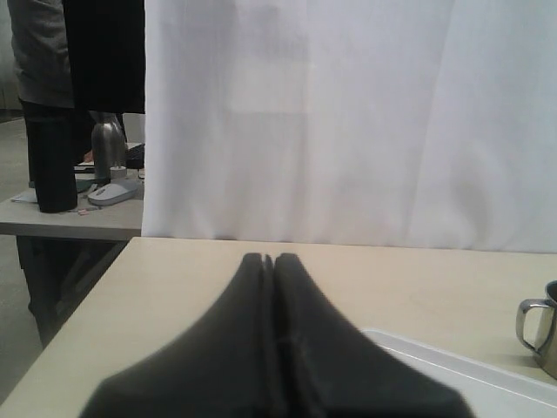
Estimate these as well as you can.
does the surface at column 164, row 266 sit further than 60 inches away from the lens No.
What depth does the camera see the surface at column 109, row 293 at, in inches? ~21.9 inches.
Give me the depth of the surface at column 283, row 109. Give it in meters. ~0.637 meters.
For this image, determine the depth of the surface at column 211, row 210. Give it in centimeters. ~70.1 centimeters.
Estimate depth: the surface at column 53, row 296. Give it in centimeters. ~94.3 centimeters.
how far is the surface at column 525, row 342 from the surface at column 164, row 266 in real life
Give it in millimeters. ~463 millimeters.
